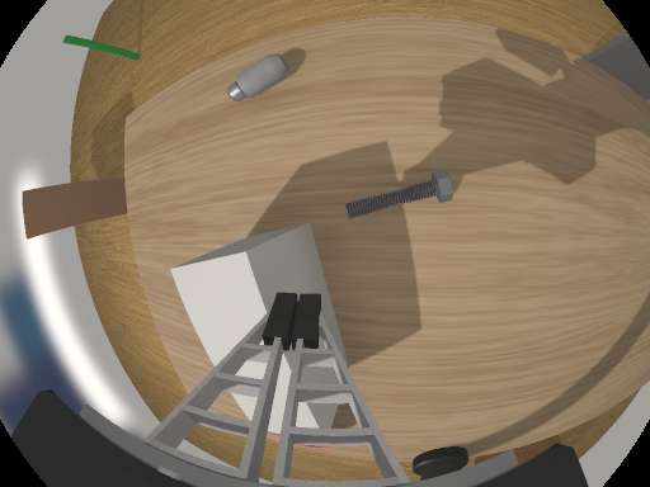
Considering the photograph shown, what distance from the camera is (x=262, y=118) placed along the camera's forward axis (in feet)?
0.550

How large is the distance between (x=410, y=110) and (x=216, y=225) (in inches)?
7.66

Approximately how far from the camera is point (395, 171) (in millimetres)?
152

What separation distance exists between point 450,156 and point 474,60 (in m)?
0.090

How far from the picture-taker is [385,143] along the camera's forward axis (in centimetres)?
14.9

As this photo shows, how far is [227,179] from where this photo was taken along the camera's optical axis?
0.621 feet

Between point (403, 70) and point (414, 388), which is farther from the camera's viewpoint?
point (414, 388)

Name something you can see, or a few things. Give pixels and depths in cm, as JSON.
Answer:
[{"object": "block", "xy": [246, 297], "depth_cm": 10.3}, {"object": "bolt", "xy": [405, 195], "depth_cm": 14.2}, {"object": "plug", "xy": [258, 77], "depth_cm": 13.8}]

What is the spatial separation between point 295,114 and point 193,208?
138mm

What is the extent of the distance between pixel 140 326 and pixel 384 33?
9.775ft

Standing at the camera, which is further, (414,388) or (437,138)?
(414,388)

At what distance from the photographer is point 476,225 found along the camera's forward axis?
0.473 feet

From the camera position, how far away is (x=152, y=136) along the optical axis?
205 millimetres

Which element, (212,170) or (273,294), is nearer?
(273,294)

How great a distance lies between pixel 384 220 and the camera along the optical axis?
16.3 centimetres

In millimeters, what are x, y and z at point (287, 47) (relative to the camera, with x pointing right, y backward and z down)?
(-32, -145, -169)

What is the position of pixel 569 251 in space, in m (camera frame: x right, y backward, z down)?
(0.217, -0.120, 0.007)

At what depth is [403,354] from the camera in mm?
185
